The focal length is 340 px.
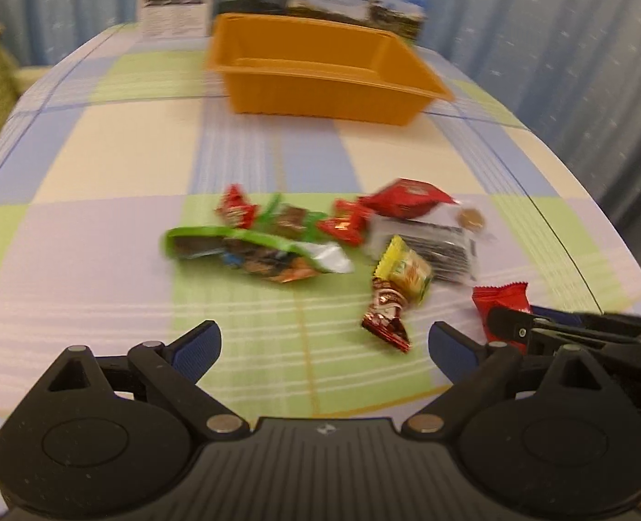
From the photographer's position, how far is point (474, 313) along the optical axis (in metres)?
0.232

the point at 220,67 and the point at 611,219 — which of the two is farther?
the point at 611,219

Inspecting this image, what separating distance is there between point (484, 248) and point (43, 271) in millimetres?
351

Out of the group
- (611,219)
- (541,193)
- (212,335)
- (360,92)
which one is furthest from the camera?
(611,219)

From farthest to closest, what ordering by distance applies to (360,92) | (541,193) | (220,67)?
(541,193) > (360,92) > (220,67)

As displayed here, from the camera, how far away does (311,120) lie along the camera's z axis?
1.171 feet

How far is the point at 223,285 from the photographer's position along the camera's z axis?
0.690 ft

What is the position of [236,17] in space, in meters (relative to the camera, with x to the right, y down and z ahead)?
(-0.119, -0.337, 0.383)

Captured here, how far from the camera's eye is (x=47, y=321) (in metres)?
0.164

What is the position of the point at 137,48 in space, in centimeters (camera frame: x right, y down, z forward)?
(-31.0, -34.8, 43.5)

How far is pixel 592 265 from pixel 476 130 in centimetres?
25.3

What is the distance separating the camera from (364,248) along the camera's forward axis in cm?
23.5

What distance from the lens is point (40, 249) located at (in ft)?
0.628

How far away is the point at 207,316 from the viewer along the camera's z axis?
0.195 meters

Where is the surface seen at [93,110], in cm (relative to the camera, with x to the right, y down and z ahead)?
(-26.4, -16.9, 30.7)

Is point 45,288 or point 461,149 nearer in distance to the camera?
point 45,288

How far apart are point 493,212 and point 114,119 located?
41.4 centimetres

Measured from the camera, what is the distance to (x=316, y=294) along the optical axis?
0.220 m

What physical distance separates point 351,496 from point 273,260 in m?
0.166

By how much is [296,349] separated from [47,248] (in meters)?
0.194

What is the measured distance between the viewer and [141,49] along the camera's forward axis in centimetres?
43.7

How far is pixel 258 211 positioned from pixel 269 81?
0.502 feet

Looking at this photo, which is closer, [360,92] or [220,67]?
[220,67]
